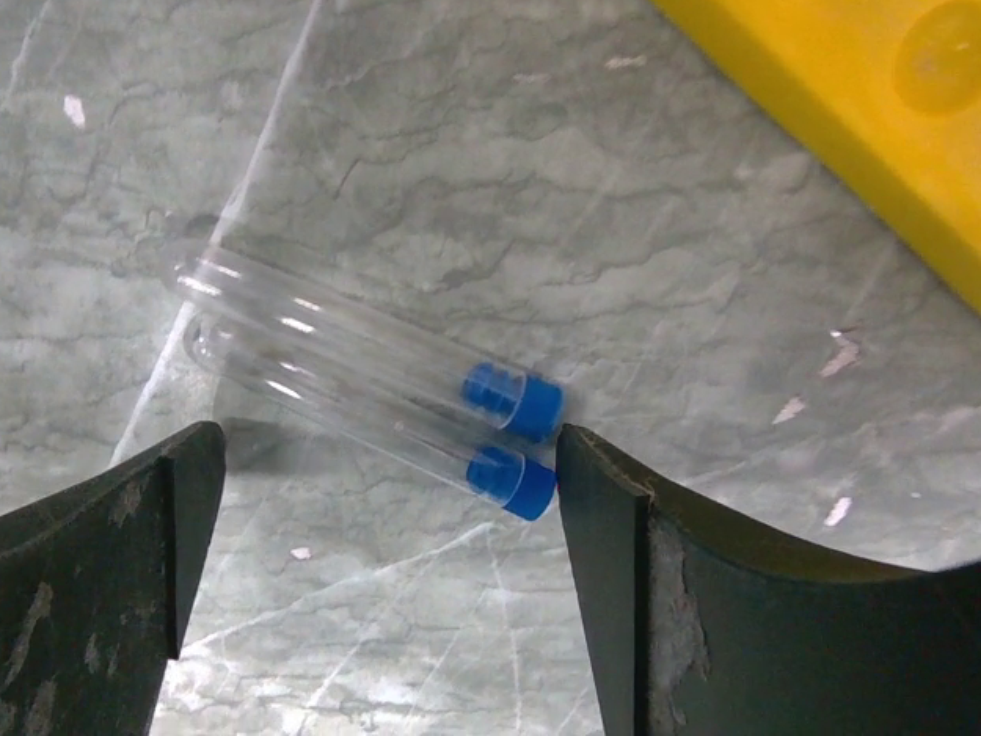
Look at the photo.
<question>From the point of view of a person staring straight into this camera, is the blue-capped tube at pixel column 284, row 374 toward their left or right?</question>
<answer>right</answer>
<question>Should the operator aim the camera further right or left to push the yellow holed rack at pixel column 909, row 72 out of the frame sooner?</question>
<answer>left</answer>
